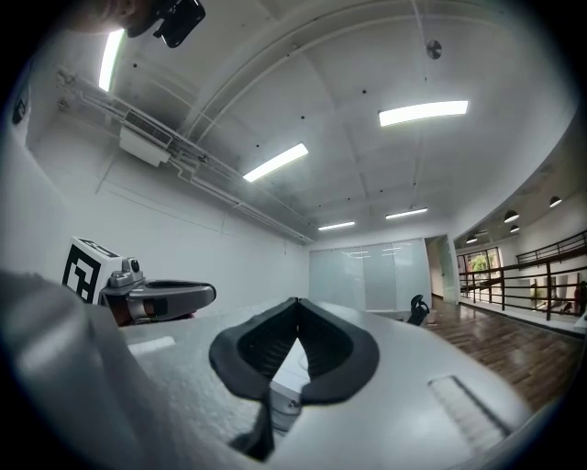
[request] distance from camera to pixel 219,125? Report lengths in m.
[reply] 1.90
[request] Give the depth of pixel 260,280 relative to the camera. Report lengths in m.
[reply] 3.46
[request] Please tell me the depth of pixel 220,236 as seen from the camera. Report lengths in m.
[reply] 2.85
[request] Depth to pixel 273,140, please. Report lengths in m.
[reply] 2.31
[request] How far does pixel 412,251 lie from the point of view of this shot? Report lengths in m.
[reply] 3.59
[request] Find how much deeper pixel 347,286 is than pixel 358,140 in this image. Report lengths in m.
[reply] 2.27
[request] So how far is pixel 260,280 from pixel 412,251? Report lengths in m.
[reply] 4.63
